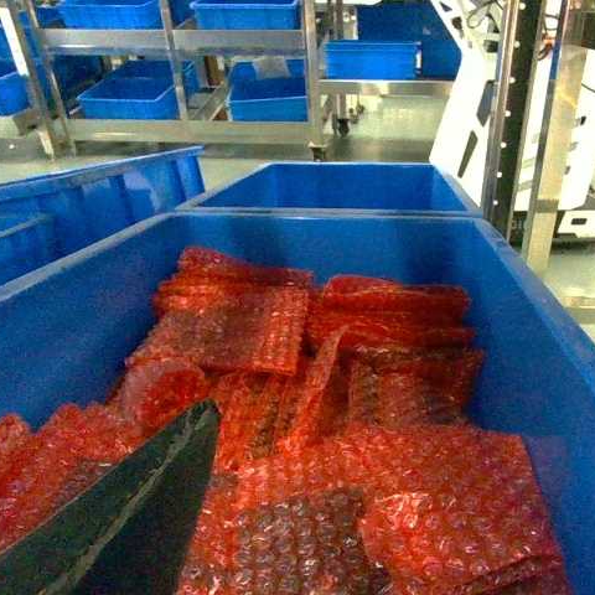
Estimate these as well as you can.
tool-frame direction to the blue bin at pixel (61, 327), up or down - Down.
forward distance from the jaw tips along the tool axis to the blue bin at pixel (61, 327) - 21.8 centimeters.
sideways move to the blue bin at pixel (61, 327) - 23.4 centimeters to the left.
